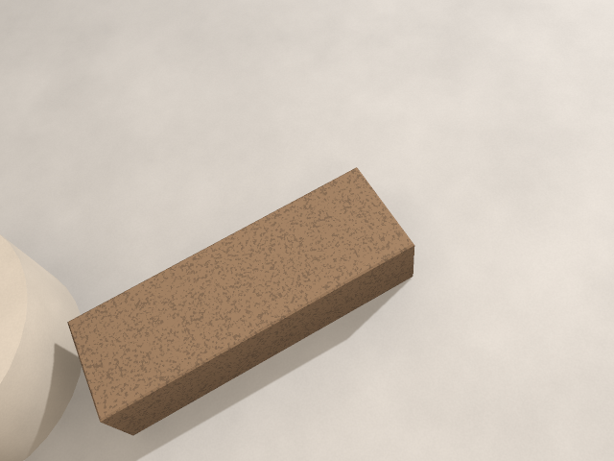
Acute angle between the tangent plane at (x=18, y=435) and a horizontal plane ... 90°
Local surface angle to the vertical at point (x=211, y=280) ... 90°
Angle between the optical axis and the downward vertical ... 30°
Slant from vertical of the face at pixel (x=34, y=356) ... 0°
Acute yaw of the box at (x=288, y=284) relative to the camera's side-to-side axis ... 28°
